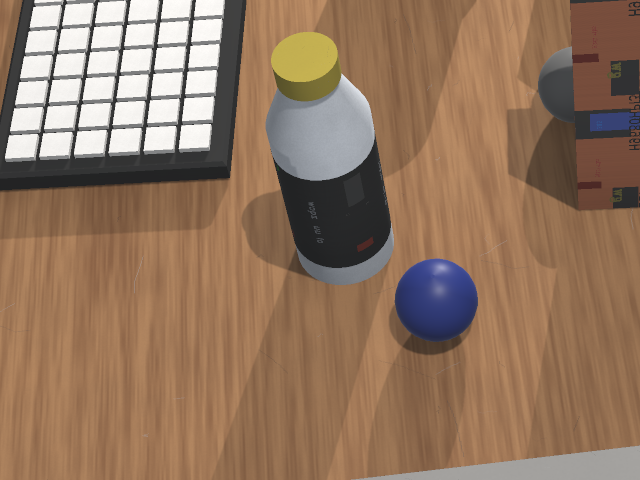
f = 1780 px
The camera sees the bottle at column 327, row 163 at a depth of 32.0 in.
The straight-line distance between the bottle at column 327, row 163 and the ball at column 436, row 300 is 3.3 in.
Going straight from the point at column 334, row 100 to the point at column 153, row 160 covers 6.6 in.
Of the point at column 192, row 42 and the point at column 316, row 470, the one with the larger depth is the point at column 192, row 42.
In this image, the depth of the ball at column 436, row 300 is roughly 32.8 in.
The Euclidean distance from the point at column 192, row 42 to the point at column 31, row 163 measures 4.4 in.
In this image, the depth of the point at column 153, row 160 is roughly 36.9 in.
